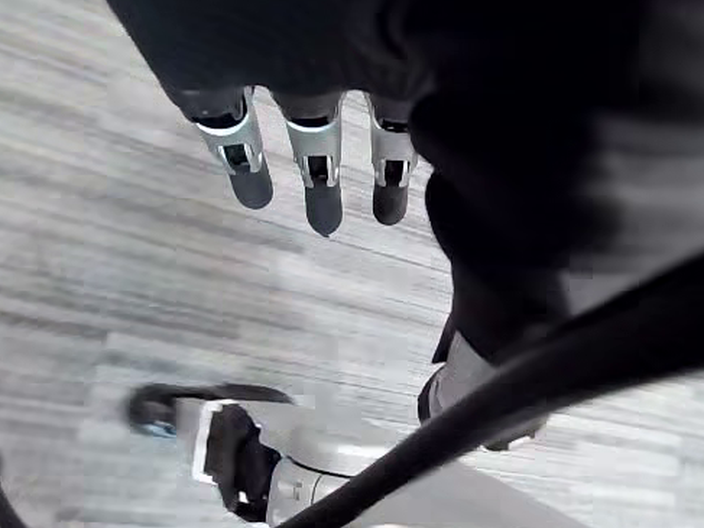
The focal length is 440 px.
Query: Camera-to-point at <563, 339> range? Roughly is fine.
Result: 6cm.
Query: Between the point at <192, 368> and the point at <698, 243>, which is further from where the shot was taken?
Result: The point at <192, 368>.
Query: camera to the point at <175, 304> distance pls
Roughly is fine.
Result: 47cm.
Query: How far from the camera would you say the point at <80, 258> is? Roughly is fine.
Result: 46cm.
